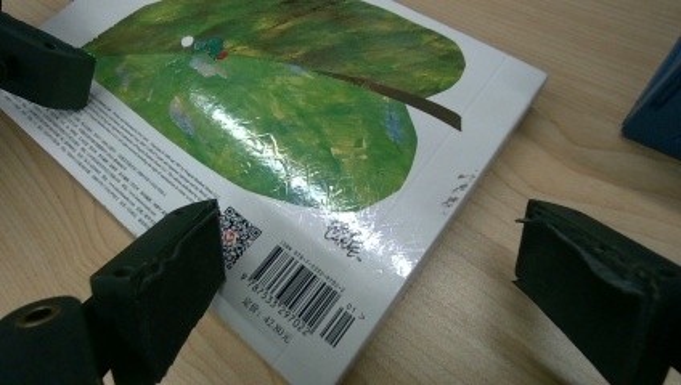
Q: For my lab report, what is the width of the barcode at (289, 281)?
A: approximately 0.4 in
